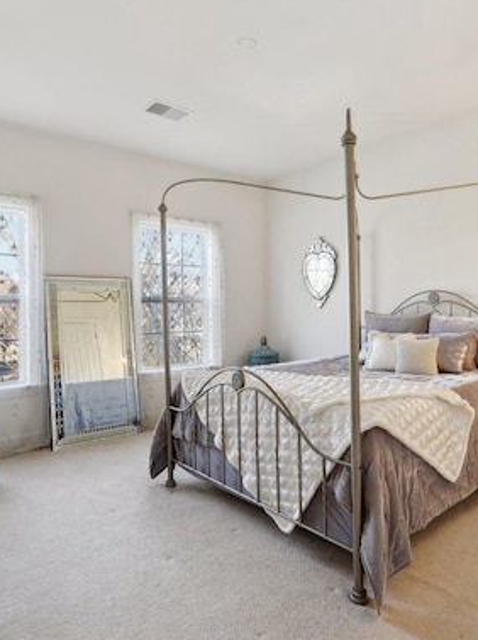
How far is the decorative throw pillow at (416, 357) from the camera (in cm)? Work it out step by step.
Edges: (395, 354), (437, 354)
Actual size: about 28.5 cm
Apparent size = 437 - 395 = 42 px
Focal length: about 440 px
Distance from the camera = focal length * actual size / apparent size = 440 * 28.5 / 42 = 298.6 cm
